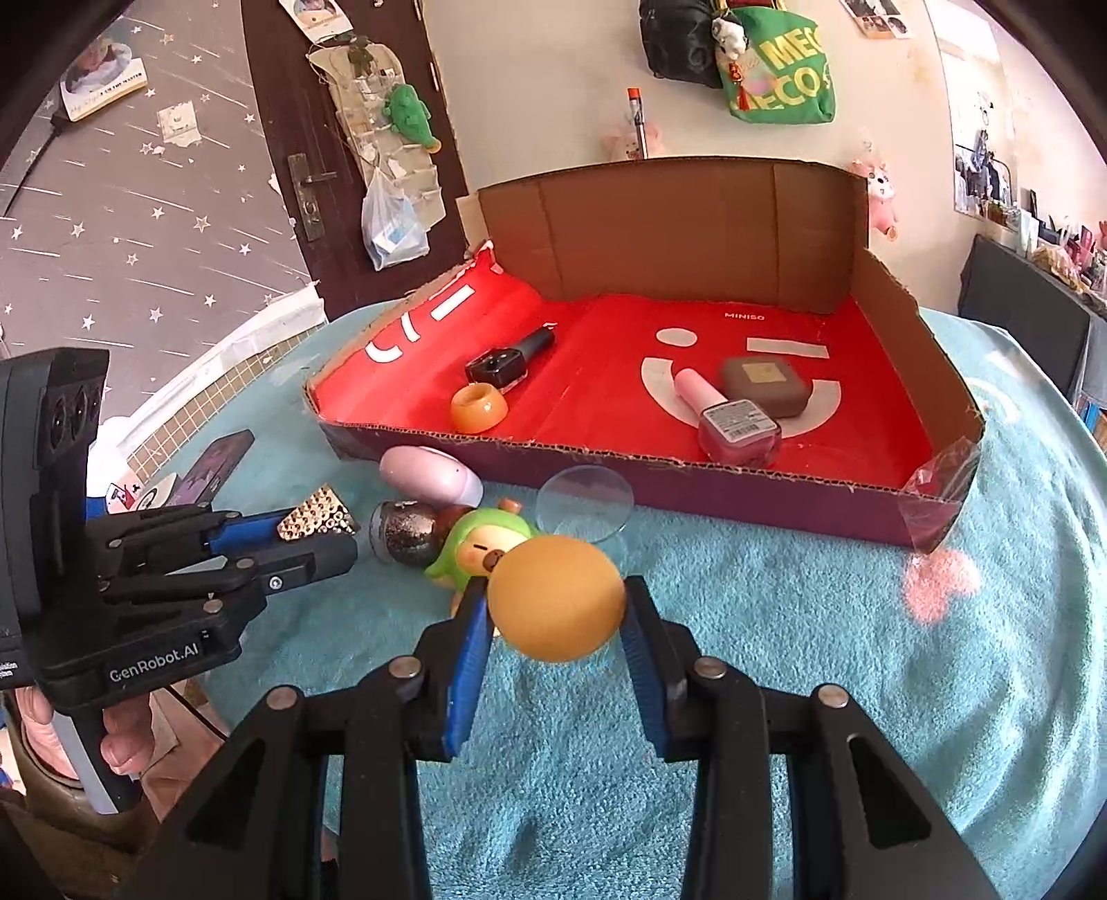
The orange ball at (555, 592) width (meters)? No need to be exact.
I'd put it at 0.04 meters.
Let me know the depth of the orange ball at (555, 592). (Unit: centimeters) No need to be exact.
11 centimeters, roughly.
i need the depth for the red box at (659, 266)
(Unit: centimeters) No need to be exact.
Around 34 centimeters.
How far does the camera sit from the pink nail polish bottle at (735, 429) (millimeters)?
That's 187 millimeters.
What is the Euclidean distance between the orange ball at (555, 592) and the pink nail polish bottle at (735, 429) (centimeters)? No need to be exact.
Around 13 centimeters.
